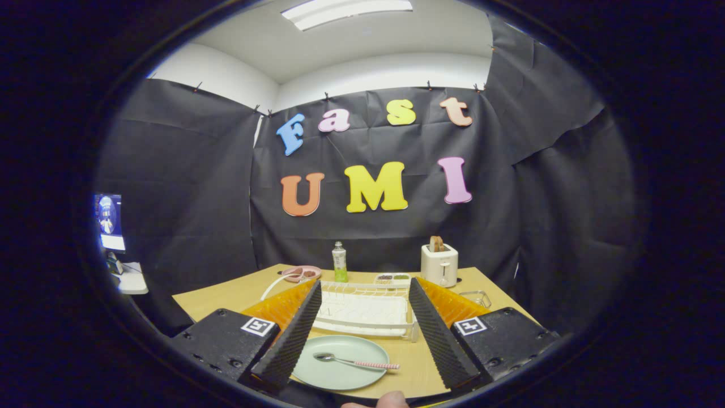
* **farther item, the white toaster near (439, 264) vs the white dish rack near (362, 311):** the white toaster
* **further back: the pink dish near (301, 271) or the point at (477, 111):** the point at (477, 111)
* **camera depth of the point at (260, 141):** 107.4 centimetres
* **the point at (242, 215) depth:** 95.0 centimetres
* **the point at (405, 226) depth from viewpoint:** 98.5 centimetres
* **lens-to-point at (458, 156) distance:** 97.9 centimetres
* **more remote of the point at (246, 230) and the point at (343, 80):** the point at (343, 80)
